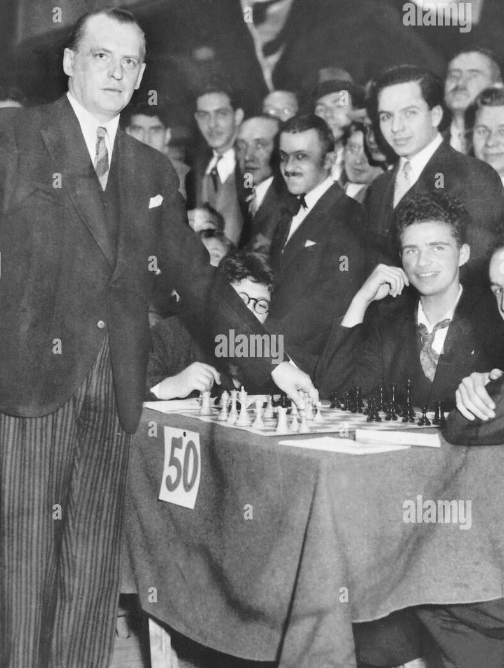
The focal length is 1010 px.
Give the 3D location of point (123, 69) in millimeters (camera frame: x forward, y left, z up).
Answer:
(2879, 361, 746)

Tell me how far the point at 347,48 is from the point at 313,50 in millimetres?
129

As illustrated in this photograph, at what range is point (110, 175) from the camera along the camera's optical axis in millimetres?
2895

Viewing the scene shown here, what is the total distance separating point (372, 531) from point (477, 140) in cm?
150

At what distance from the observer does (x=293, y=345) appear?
3.33m

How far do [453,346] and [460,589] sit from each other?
30.8 inches

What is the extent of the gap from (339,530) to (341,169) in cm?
160

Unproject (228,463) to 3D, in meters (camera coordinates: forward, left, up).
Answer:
(2.67, 0.06, -0.34)

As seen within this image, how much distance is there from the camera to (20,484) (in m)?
2.67

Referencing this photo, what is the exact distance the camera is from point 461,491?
8.46ft

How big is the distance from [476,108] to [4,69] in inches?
59.7

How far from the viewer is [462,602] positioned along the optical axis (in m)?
2.56

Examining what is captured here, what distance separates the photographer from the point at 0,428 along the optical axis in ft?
8.82

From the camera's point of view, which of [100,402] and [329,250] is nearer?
[100,402]

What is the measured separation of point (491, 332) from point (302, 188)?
38.9 inches

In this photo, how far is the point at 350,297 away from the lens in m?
3.33

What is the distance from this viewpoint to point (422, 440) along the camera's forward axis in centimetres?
260

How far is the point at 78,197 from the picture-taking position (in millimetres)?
2808

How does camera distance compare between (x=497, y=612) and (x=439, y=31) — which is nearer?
(x=497, y=612)

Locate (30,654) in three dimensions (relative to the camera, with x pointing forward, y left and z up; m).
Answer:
(2.68, 0.59, -0.86)
